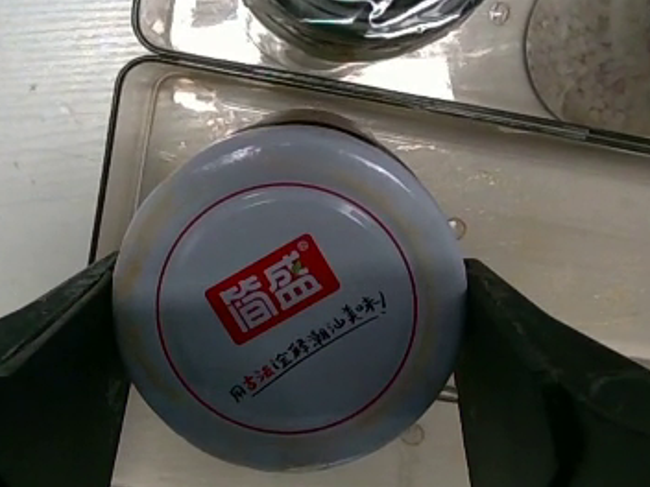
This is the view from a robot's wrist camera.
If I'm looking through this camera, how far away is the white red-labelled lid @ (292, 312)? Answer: approx. 12.1 centimeters
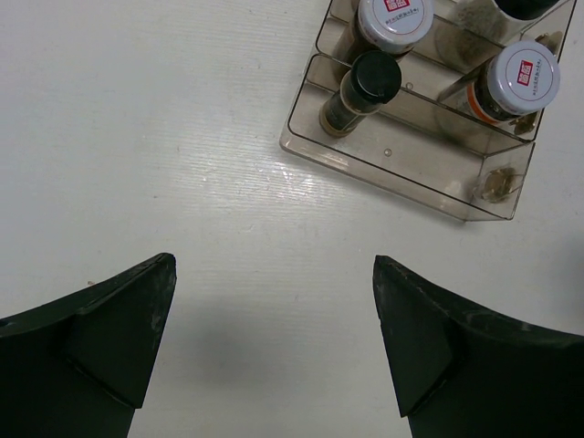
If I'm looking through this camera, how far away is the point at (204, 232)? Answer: approx. 35.7 centimeters
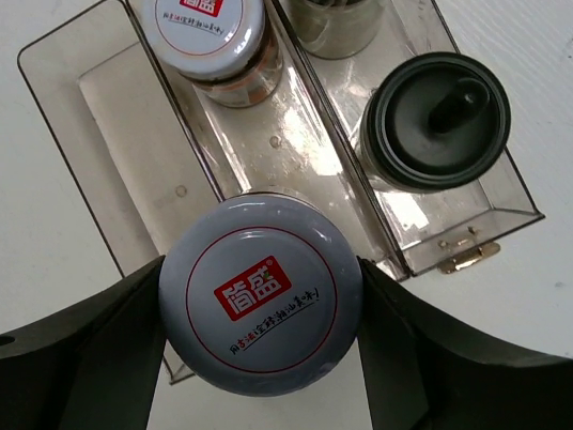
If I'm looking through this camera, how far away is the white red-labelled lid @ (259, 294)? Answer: approx. 12.2 centimeters
